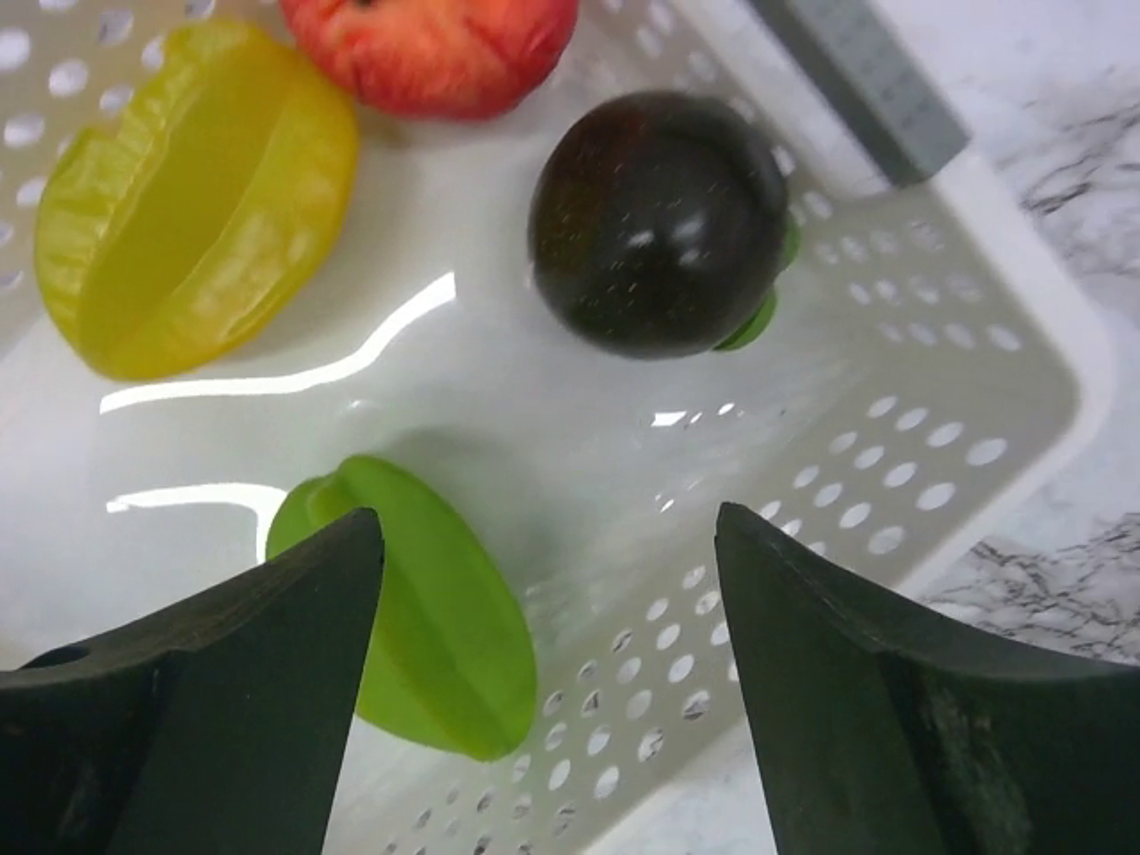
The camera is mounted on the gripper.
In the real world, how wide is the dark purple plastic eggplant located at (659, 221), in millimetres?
60

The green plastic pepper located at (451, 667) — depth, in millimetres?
182

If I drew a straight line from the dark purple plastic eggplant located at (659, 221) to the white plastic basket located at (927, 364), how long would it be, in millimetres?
95

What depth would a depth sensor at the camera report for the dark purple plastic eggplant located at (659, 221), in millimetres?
149

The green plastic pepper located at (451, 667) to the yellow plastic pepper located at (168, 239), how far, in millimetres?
126

